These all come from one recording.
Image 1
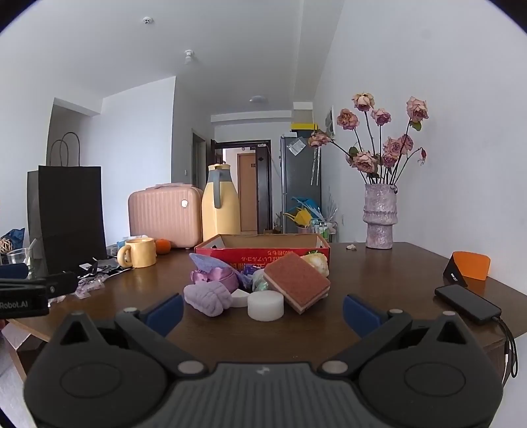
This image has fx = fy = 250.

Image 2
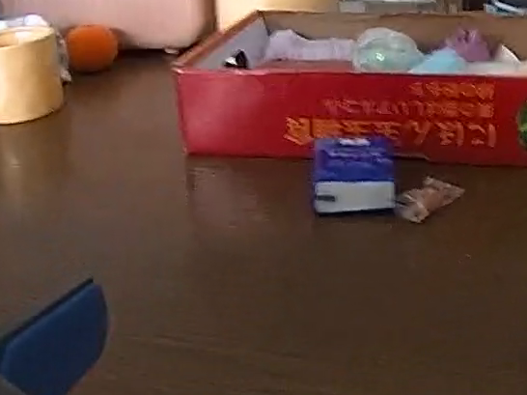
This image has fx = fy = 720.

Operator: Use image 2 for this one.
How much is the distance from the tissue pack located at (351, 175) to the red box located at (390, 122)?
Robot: The 3D distance between the tissue pack located at (351, 175) and the red box located at (390, 122) comes to 8.1cm.
